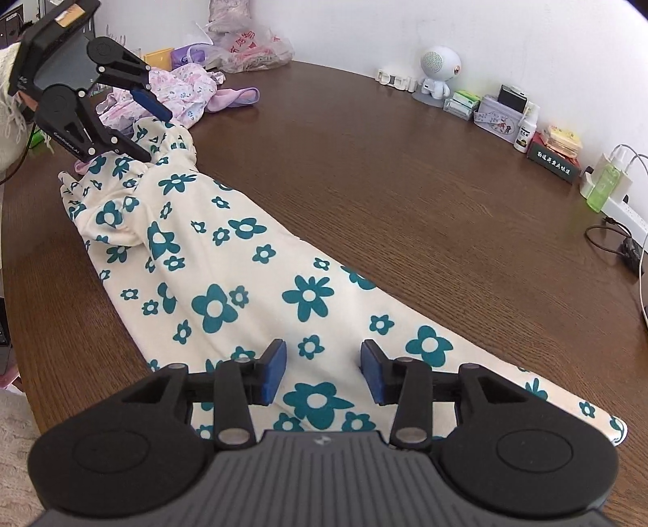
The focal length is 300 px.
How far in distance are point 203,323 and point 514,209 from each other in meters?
0.344

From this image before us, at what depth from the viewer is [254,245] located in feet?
0.628

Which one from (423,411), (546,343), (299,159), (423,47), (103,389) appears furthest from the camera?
(423,47)

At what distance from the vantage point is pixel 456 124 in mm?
459

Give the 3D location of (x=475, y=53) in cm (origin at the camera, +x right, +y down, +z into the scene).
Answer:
(30.7, -45.3, 43.4)

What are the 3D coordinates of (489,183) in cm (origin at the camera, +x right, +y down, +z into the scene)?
(21.1, -11.9, 33.4)

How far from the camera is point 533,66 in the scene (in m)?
0.372

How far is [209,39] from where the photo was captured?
571mm

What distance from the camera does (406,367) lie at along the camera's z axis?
0.091 metres

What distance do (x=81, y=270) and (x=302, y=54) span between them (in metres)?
0.788

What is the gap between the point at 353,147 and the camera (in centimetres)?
35.0

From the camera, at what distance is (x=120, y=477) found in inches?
1.42

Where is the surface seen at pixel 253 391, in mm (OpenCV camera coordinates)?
(-22, 36, 88)

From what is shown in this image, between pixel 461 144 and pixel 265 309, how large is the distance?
403 millimetres

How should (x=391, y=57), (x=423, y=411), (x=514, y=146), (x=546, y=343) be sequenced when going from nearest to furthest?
(x=423, y=411) < (x=546, y=343) < (x=514, y=146) < (x=391, y=57)

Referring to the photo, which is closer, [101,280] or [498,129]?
[101,280]

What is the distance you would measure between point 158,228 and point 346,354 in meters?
0.157

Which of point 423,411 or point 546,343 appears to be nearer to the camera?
point 423,411

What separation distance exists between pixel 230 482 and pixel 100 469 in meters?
0.026

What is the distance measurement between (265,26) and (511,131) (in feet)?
2.338

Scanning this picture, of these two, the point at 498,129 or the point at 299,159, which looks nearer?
the point at 299,159

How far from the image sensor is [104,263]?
20.3 cm

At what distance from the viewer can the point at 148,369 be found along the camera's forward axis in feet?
0.533
